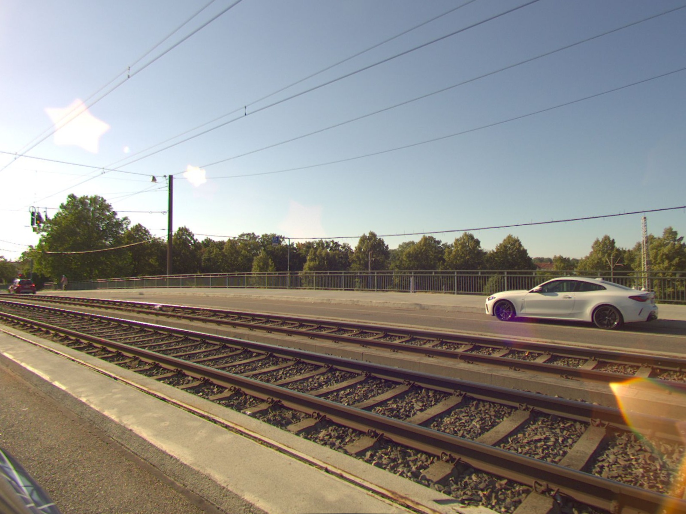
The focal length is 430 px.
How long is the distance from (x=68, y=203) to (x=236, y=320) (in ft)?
221

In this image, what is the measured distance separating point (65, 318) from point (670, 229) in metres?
82.4

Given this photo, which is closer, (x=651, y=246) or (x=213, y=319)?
(x=213, y=319)

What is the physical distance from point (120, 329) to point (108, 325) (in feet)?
3.37

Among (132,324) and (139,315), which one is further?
(139,315)

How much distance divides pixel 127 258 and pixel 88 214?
456 inches

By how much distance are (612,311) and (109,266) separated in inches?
2734

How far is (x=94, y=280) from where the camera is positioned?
55379mm

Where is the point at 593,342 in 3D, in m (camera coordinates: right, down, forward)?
(5.28, 1.76, 8.92)

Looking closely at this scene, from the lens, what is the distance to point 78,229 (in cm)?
6604

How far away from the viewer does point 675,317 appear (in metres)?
12.3

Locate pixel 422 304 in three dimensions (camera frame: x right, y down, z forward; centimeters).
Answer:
(331, 191, 1769)

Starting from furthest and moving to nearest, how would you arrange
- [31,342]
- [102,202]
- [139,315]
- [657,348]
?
[102,202] → [139,315] → [657,348] → [31,342]

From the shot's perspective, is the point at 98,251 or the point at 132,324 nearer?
the point at 132,324

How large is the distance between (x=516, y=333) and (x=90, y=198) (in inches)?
2859

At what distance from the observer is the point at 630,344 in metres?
8.89

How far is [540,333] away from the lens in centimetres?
1035

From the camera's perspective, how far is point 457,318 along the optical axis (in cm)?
1398

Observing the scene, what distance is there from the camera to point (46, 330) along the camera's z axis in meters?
9.82

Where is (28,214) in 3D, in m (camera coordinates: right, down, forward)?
(-25.81, -3.36, 35.65)

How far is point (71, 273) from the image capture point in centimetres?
6109

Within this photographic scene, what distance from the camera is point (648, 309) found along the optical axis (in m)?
11.0

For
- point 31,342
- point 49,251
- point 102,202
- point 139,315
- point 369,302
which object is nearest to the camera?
point 31,342
